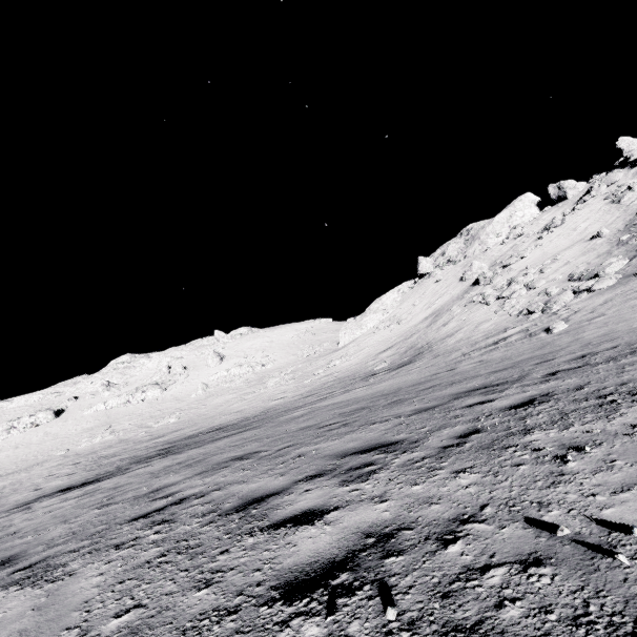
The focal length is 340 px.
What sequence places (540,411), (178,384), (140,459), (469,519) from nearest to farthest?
(469,519) → (540,411) → (140,459) → (178,384)

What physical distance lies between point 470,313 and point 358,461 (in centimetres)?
2711

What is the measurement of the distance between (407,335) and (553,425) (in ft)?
108

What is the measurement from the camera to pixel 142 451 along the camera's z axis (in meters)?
25.7

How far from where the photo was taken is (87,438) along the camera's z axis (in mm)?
40768

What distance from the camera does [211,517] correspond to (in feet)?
13.0

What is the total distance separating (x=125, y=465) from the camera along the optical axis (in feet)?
61.4

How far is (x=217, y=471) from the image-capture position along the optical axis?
22.7ft

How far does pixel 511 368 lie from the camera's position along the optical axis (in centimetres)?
939

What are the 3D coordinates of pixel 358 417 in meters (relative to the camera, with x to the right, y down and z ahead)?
(1.03, 2.53, 8.57)

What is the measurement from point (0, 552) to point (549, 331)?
18930 millimetres

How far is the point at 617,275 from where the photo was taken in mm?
17607

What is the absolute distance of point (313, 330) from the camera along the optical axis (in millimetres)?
65455

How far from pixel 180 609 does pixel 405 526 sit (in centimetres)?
162

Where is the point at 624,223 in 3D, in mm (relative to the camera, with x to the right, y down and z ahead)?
(21342, -6604, 23314)

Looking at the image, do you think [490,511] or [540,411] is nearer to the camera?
[490,511]

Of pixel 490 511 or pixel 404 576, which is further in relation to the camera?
pixel 490 511

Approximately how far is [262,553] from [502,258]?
132ft

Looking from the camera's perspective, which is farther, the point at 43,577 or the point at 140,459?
the point at 140,459

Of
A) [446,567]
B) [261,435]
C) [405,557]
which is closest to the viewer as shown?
[446,567]

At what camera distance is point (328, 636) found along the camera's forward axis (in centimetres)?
162

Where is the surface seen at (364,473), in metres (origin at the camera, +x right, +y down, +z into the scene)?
(0.53, 1.79, 3.88)

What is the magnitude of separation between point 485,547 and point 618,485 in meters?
1.02
